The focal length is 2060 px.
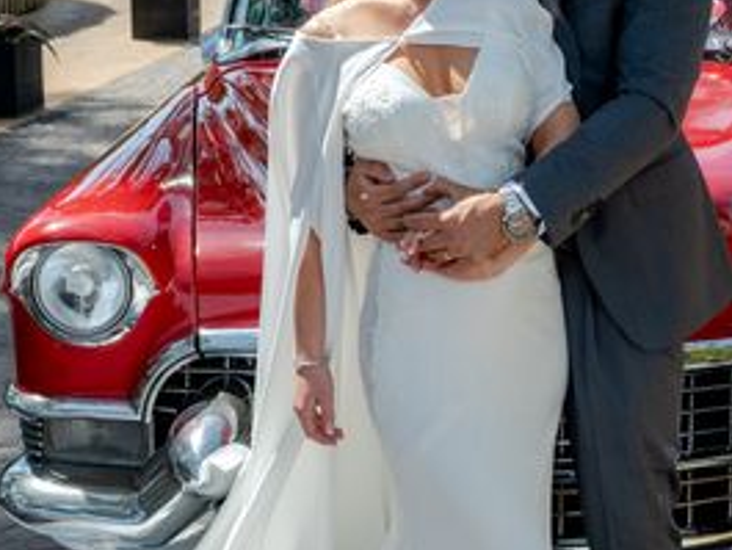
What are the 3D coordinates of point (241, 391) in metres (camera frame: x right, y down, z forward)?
(-0.24, 0.22, 3.99)

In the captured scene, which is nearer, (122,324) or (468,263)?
(468,263)

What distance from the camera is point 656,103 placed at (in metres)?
3.33

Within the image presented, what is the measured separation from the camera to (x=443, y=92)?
134 inches

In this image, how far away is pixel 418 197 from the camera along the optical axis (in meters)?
3.35

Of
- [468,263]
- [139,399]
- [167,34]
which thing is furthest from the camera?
[167,34]

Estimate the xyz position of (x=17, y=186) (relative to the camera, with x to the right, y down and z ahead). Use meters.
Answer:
(-1.65, -0.42, 9.87)

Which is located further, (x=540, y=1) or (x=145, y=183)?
(x=145, y=183)

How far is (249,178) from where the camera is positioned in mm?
4246

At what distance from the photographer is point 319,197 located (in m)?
3.44

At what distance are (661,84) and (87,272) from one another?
128 centimetres

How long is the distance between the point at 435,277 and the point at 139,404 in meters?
0.89

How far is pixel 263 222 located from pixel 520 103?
879mm

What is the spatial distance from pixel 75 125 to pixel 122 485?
25.9 ft

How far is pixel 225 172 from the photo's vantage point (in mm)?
4280

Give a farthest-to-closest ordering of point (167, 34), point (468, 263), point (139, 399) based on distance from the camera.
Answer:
point (167, 34) > point (139, 399) > point (468, 263)

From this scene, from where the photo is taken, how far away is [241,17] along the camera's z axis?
5.49 meters

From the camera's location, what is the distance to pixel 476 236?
10.6 ft

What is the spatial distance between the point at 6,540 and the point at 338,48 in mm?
2157

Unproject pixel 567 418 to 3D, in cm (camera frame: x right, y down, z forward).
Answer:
(34, 25, 350)

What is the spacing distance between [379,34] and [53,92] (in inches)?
389

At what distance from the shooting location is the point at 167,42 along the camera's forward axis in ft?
51.3

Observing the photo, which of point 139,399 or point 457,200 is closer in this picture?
point 457,200
